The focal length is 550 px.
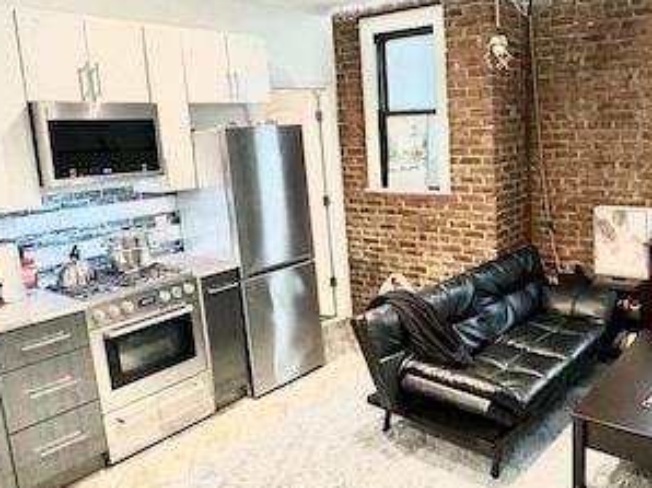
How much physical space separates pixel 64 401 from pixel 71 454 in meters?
0.28

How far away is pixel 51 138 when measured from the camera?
3.35 m

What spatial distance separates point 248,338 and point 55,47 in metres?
2.02

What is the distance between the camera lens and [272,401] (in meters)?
3.94

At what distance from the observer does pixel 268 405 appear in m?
3.89

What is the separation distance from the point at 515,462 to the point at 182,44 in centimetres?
317

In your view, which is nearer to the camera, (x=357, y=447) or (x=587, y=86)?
(x=357, y=447)

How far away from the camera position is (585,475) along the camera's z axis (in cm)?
250

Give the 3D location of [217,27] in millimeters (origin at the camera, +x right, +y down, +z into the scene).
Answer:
(-713, -1602, 4239)

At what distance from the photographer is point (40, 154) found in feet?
11.1

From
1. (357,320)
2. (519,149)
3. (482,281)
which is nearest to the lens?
(357,320)

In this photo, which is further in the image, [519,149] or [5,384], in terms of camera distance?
[519,149]

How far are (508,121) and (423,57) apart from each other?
0.94 meters

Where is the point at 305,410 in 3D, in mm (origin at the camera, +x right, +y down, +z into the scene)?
(-60, 1039, 3717)

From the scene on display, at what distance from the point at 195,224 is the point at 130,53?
46.2 inches

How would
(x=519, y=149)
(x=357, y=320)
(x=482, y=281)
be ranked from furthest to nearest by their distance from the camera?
(x=519, y=149) > (x=482, y=281) > (x=357, y=320)

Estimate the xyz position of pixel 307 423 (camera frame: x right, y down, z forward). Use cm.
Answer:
(-4, 107, 354)

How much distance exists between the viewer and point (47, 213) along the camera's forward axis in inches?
149

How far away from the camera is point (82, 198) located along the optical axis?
3901 millimetres

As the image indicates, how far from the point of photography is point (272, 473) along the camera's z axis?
3107 millimetres

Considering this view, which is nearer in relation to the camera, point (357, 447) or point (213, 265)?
point (357, 447)

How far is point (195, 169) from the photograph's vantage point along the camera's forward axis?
387 centimetres

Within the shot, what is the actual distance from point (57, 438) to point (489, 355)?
228cm
